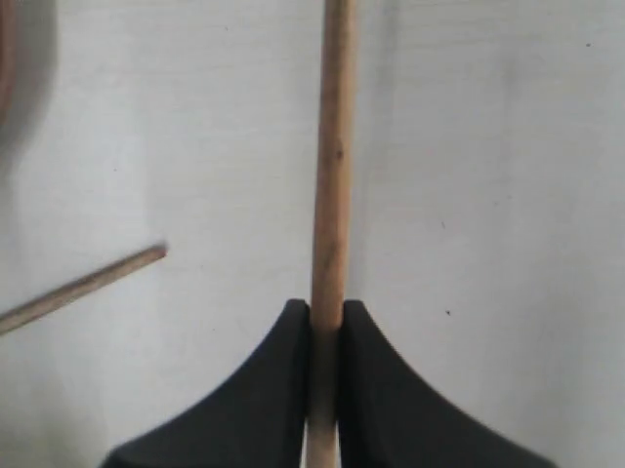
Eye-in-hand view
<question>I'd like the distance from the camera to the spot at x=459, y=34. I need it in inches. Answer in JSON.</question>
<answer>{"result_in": 6.7}</answer>
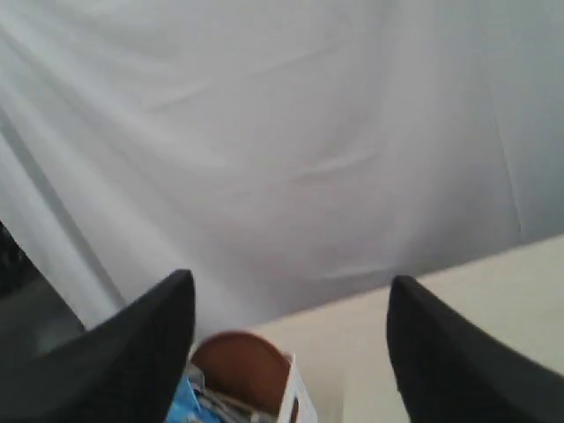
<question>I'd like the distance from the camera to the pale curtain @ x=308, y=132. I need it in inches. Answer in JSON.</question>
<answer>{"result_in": 25.0}</answer>
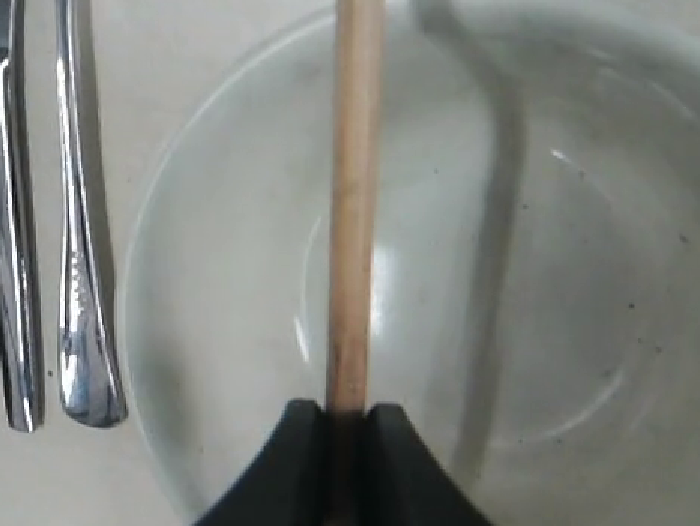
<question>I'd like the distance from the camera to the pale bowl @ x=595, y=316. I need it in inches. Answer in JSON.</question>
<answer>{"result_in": 6.4}</answer>
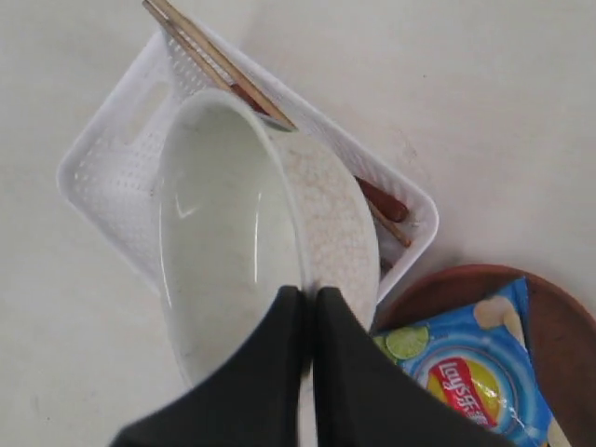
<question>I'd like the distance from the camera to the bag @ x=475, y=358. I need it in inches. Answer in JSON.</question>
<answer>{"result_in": 9.8}</answer>
